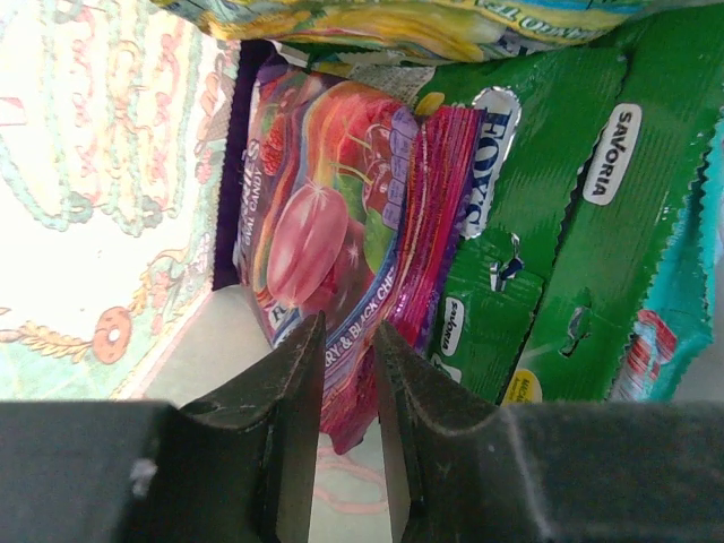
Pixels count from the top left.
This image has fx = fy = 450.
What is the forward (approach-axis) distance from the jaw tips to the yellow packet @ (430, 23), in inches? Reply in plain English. To be level with the yellow packet @ (430, 23), the gripper must still advance 1.9 in.
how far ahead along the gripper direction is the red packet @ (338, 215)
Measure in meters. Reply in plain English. The approach-axis offset between the TCP and the red packet @ (338, 215) is 0.043 m.
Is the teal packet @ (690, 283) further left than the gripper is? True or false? false
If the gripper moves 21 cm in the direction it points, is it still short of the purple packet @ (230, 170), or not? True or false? false
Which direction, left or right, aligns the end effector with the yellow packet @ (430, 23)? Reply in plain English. To center on the yellow packet @ (430, 23), the arm must translate right.
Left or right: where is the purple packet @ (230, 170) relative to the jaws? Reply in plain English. From the hand's current position, the purple packet @ (230, 170) is to the left.
